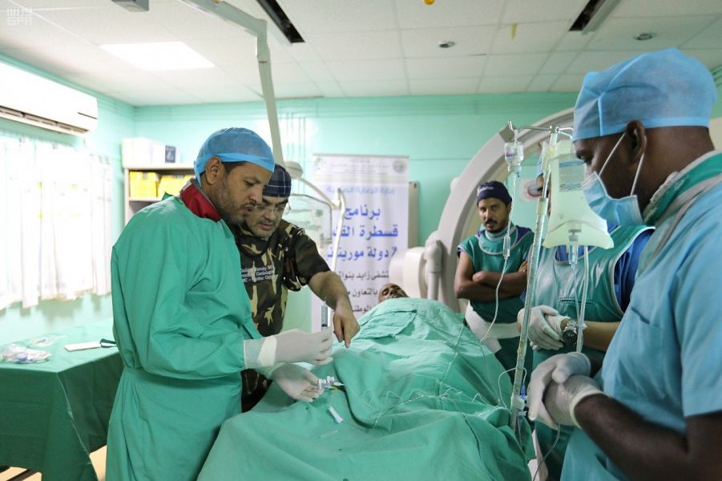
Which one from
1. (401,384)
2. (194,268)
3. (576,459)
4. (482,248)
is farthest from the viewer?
(482,248)

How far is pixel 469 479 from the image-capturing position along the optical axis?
3.26ft

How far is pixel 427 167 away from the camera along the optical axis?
480cm

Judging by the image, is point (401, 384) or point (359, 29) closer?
point (401, 384)

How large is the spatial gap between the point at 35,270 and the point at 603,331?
164 inches

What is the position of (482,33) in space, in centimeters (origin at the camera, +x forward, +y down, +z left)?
(324, -141, -83)

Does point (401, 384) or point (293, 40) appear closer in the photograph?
point (401, 384)

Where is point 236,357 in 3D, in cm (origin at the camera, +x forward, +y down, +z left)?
(115, 28, 30)

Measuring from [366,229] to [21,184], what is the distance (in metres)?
2.83

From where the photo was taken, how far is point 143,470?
1.17 meters

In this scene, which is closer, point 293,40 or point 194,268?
point 194,268

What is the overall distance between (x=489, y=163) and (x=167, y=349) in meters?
2.06

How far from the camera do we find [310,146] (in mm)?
4957

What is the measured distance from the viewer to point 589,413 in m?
0.73

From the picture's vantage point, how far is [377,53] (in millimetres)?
3611

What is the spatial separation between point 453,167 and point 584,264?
3553 mm

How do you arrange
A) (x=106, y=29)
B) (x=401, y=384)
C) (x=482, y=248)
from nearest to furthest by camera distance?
1. (x=401, y=384)
2. (x=482, y=248)
3. (x=106, y=29)

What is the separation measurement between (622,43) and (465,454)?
11.4ft

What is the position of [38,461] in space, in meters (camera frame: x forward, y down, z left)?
(1.96, 0.91, 1.32)

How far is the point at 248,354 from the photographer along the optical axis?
122 cm

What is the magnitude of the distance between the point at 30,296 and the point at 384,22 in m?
3.42

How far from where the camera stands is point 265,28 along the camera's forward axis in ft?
6.66

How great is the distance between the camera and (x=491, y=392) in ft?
5.76
